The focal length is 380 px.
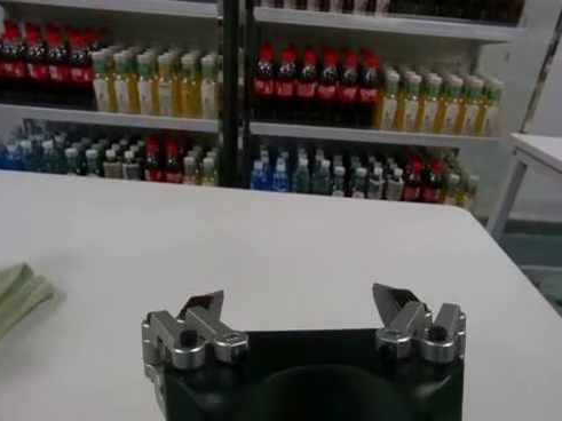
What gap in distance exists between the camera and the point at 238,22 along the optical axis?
43.82 inches

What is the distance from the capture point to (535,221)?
2.205 m

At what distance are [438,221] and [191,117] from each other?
988mm

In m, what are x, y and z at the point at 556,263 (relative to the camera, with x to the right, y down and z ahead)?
(1.497, 0.288, 1.997)

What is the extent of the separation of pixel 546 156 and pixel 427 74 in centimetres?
48.5

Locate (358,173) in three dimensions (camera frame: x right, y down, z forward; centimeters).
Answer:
(28.5, -13.6, 138.0)

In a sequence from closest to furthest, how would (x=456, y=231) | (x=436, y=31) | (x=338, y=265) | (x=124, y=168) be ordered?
1. (x=338, y=265)
2. (x=456, y=231)
3. (x=436, y=31)
4. (x=124, y=168)

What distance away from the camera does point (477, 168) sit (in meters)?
1.517

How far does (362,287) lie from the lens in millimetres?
441

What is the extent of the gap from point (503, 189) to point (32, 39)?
1.618 meters

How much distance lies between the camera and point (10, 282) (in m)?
0.398

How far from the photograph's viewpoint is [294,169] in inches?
55.57

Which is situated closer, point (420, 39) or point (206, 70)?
point (206, 70)

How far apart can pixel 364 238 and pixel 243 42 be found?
0.866 meters

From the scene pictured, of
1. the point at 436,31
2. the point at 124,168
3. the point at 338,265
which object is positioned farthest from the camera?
the point at 124,168

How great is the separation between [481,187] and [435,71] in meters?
0.467

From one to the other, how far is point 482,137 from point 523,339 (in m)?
1.101

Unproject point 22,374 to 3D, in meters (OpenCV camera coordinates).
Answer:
(-0.213, 0.135, 0.314)

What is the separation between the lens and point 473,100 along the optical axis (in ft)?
4.178

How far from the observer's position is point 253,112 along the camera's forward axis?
131.3 cm

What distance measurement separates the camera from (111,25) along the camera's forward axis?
1.479m

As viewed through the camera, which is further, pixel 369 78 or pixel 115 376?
pixel 369 78

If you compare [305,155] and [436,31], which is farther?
[305,155]
